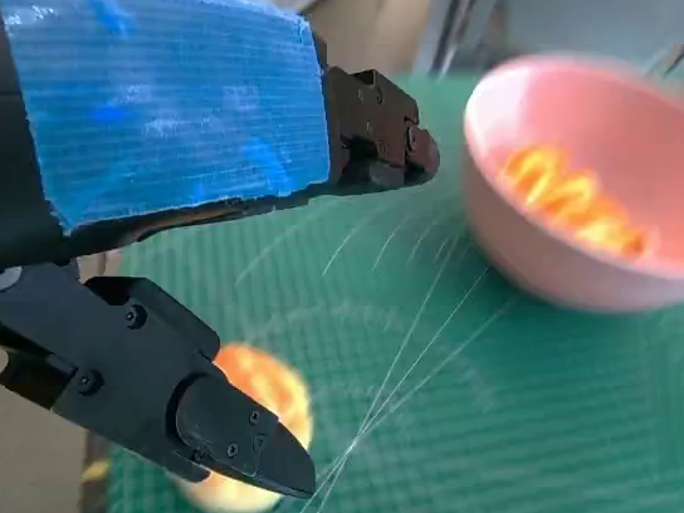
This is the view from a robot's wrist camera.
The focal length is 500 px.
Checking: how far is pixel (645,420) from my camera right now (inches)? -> 11.7 in
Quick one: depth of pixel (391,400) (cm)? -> 28.4 cm
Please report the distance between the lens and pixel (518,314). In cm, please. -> 33.3 cm
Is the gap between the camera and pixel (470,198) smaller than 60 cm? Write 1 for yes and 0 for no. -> 1
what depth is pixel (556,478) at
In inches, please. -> 10.6 in
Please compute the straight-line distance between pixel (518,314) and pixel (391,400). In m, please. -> 0.112 m
